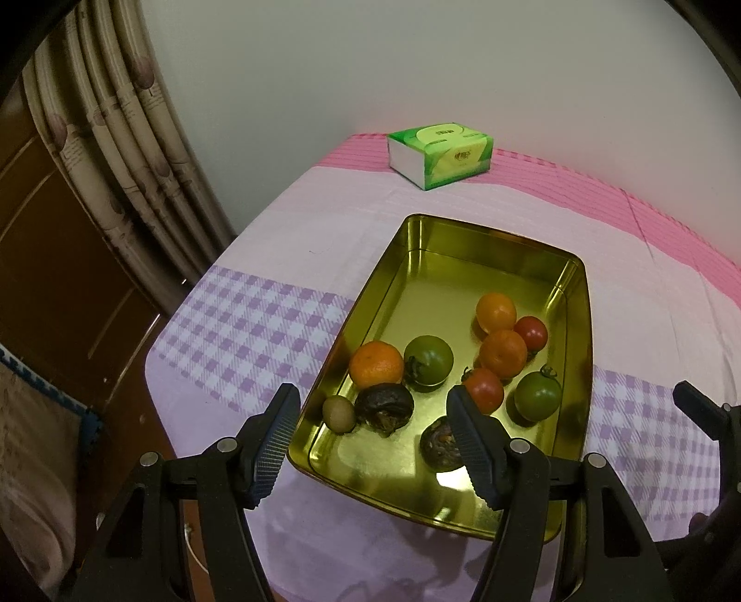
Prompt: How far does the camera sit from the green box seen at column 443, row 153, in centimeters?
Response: 32.0 centimeters

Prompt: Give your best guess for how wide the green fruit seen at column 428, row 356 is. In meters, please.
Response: 0.035 meters

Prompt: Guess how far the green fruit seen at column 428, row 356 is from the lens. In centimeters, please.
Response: 19.1 centimeters

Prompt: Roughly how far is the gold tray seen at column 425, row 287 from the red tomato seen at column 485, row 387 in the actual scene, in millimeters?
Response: 116 millimeters

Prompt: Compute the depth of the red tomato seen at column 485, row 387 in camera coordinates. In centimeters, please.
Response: 17.6 centimeters

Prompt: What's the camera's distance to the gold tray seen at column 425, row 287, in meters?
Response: 0.261 meters

